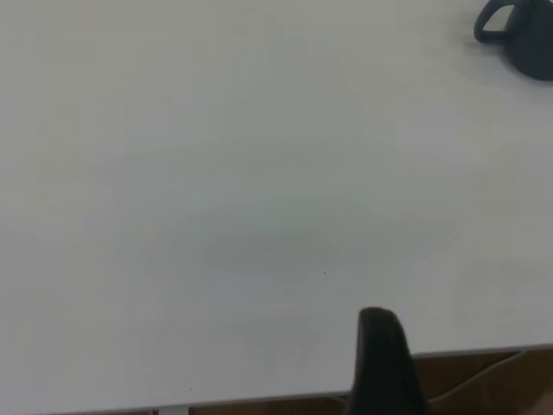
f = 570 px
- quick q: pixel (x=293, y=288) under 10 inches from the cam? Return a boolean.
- False
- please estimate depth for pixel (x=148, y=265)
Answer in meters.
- The camera is 0.498 meters from pixel (x=148, y=265).
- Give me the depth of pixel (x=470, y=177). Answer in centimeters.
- 53.1 centimeters from the camera.
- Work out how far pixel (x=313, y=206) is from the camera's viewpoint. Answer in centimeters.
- Estimated at 52.0 centimeters.
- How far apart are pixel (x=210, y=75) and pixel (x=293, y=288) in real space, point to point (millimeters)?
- approx 240 millimeters
